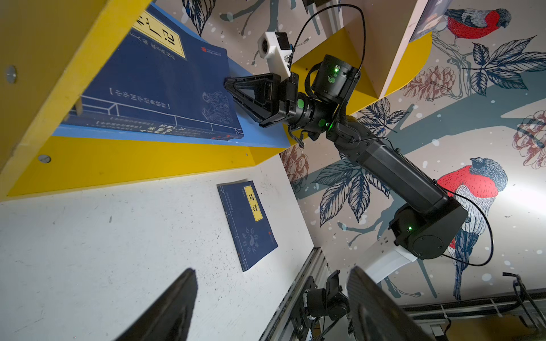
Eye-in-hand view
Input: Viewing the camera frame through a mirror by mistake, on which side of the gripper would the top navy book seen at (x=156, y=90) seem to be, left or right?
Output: right
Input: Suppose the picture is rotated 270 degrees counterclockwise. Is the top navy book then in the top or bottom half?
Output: top
